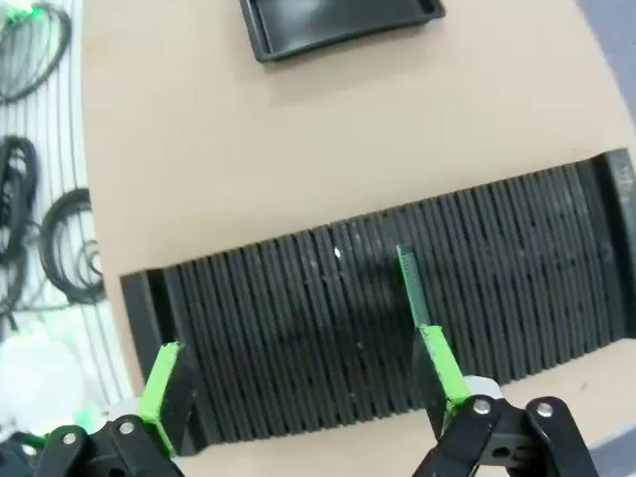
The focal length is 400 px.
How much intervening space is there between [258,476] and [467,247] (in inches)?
11.61

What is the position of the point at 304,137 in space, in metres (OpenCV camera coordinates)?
(-0.013, -0.094, 0.362)

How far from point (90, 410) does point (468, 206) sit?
1.971ft

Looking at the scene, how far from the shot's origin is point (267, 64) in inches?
14.69

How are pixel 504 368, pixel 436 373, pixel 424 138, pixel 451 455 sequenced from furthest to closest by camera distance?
1. pixel 424 138
2. pixel 504 368
3. pixel 436 373
4. pixel 451 455

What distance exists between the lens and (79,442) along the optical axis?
3.15 inches

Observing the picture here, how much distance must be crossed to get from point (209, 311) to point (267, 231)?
8.9cm

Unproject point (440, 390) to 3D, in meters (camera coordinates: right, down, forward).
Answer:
(0.034, 0.043, 0.103)

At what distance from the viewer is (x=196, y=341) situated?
0.34m

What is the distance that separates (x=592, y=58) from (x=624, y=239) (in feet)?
0.68

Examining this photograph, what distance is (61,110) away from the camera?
57.1cm

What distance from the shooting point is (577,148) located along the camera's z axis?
329 millimetres

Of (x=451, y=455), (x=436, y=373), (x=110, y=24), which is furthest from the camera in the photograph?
(x=110, y=24)

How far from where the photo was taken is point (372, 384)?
1.049ft

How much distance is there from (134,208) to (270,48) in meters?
0.21

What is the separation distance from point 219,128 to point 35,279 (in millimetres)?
445

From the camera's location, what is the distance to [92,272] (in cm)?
52.7

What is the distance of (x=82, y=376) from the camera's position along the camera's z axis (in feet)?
1.67

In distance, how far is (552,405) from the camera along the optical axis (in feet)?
0.28

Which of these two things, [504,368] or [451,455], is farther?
[504,368]

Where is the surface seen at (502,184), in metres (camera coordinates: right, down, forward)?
(0.160, -0.047, 0.317)

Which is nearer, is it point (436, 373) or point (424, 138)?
point (436, 373)

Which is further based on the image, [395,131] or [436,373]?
[395,131]
